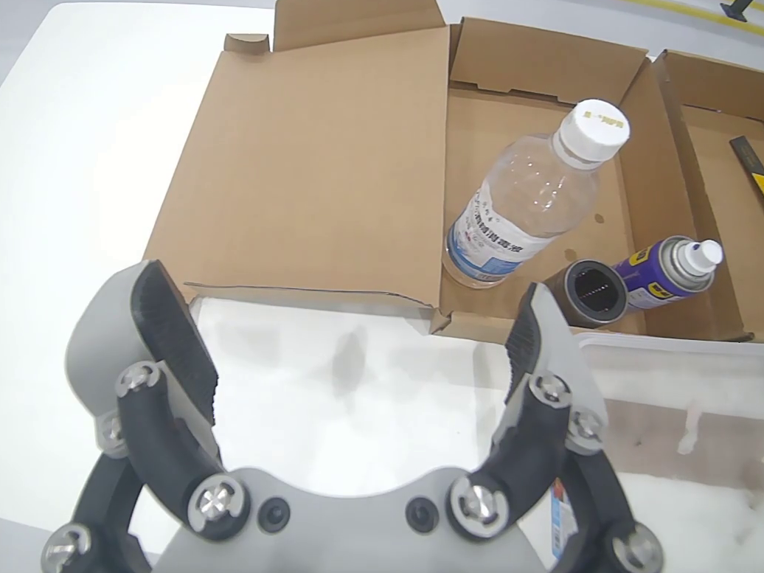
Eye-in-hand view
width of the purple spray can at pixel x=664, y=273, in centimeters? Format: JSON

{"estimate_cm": 4.3}

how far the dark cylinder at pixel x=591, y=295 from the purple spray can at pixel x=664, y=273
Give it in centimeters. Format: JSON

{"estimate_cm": 5.0}

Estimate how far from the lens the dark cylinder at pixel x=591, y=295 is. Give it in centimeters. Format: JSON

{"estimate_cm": 27.2}

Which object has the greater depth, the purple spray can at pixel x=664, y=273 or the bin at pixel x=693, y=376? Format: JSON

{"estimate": "bin"}

